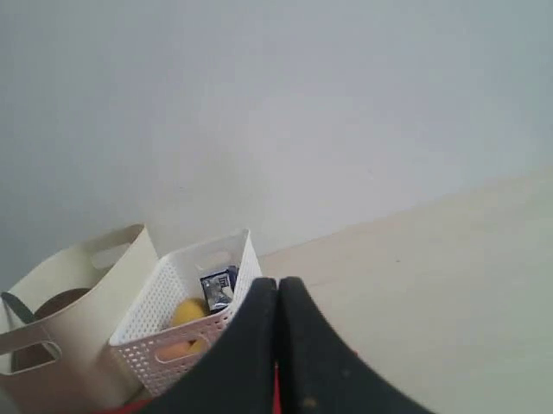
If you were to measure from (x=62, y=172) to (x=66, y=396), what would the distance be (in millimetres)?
350

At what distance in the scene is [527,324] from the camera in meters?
0.394

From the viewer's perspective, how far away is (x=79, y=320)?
453mm

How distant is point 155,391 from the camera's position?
475 mm

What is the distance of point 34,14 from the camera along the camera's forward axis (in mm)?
597

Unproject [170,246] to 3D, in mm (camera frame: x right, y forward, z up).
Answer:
(-179, 733, -96)

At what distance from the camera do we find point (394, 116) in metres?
0.638

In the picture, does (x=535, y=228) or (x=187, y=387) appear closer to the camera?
(x=187, y=387)

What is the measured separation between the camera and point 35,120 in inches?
25.84

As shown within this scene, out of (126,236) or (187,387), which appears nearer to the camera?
(187,387)

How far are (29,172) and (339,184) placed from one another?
49.8 centimetres

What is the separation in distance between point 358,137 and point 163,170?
0.310m

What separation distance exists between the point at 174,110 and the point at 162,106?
0.019 meters

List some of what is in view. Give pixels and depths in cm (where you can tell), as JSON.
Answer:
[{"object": "basket", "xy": [165, 331], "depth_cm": 43.7}, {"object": "cream bin", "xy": [87, 285]}]

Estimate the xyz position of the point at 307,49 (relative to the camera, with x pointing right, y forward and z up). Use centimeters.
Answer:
(4.6, 60.5, 20.0)

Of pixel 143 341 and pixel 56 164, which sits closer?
pixel 143 341

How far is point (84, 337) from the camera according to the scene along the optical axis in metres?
0.457

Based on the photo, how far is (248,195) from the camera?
0.692 meters
